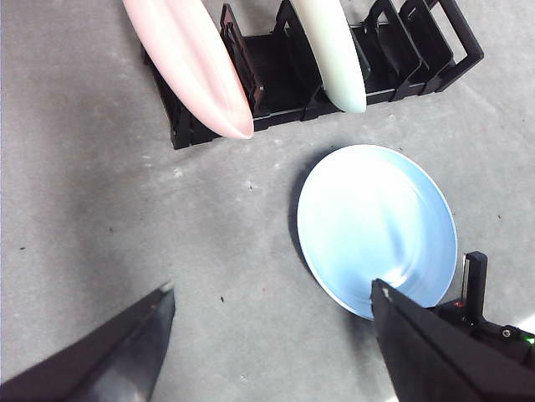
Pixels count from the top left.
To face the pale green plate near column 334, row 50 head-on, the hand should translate 5.2 cm right and 7.8 cm up.
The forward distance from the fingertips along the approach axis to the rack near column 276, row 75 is 38.0 cm.
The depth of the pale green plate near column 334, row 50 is 33.0 cm.
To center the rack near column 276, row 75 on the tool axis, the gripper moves 0.2 cm right and 5.3 cm up.
